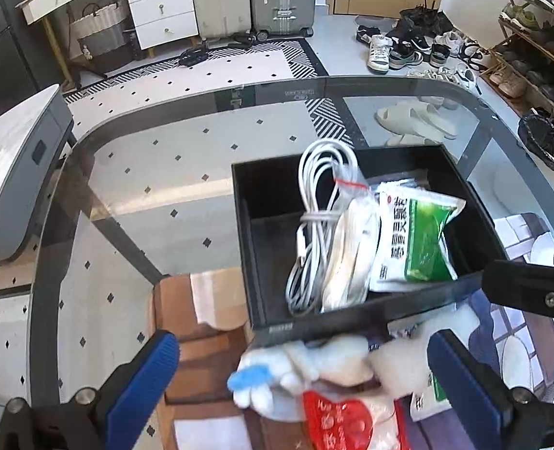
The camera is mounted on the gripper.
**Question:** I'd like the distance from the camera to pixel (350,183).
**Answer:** Around 19.1 cm.

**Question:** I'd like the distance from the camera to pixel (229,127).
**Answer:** Around 90.1 cm.

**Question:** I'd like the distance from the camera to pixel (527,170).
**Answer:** Around 32.9 cm.

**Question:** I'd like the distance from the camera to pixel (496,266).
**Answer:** Around 10.0 cm.

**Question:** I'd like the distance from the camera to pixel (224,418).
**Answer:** Around 17.9 cm.

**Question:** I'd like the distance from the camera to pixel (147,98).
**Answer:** Around 119.3 cm.

